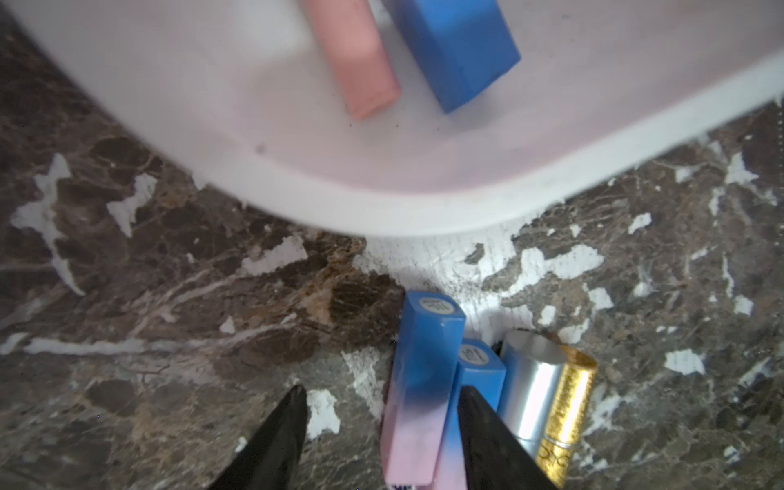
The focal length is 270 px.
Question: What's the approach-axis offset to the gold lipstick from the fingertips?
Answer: 14 millimetres.

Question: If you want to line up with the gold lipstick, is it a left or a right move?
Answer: Right.

